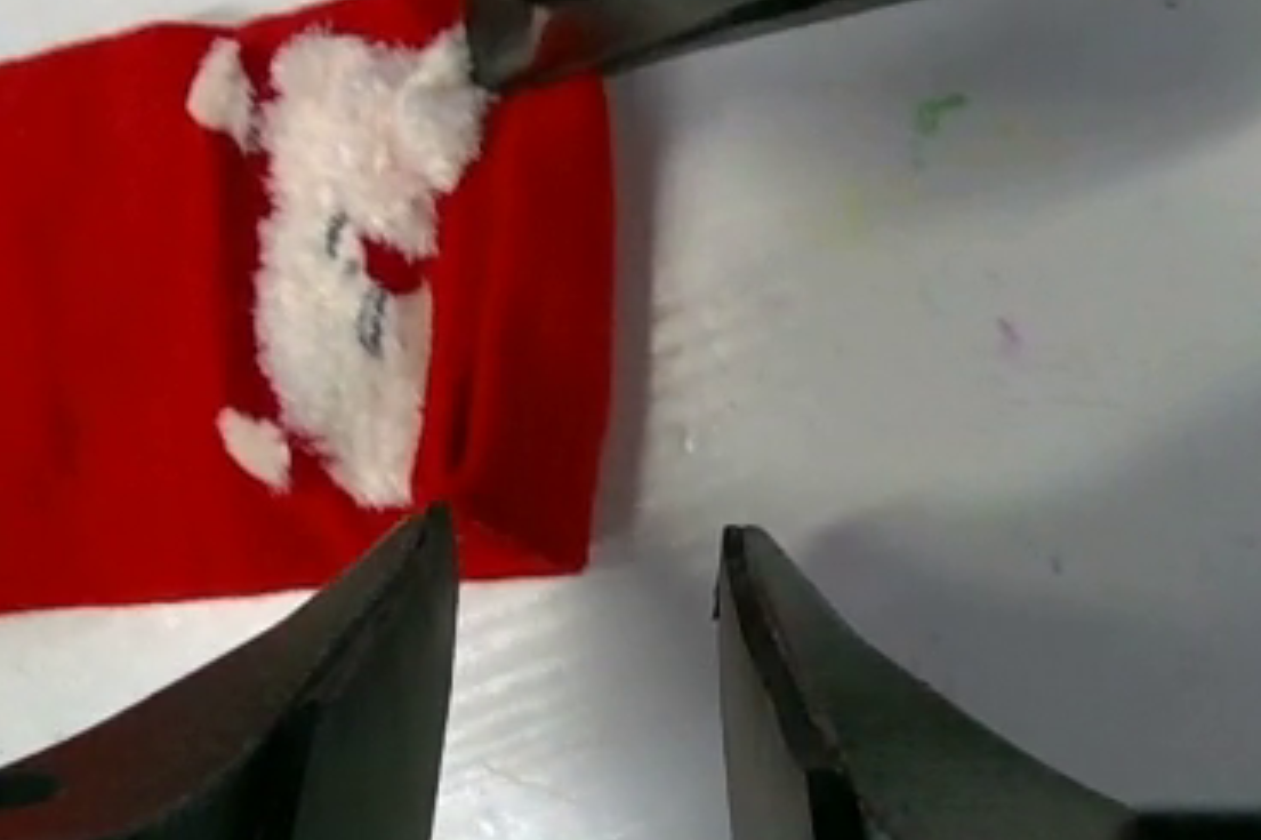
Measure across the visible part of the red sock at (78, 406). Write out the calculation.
Physical size ≈ 7.7 cm
Edge pixels: (46, 56), (97, 602)
Size in the image = √((97 - 46)² + (602 - 56)²) = 548 px
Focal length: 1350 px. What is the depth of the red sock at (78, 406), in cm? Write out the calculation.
Distance from the camera = focal length · physical size / size in the image = 1350 · 7.7 / 548 = 19.0 cm
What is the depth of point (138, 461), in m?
0.182
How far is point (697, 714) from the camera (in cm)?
17.6
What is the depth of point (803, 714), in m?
0.091
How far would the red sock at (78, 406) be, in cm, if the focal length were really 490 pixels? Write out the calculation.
Distance from the camera = focal length · physical size / size in the image = 490 · 7.7 / 548 = 6.9 cm
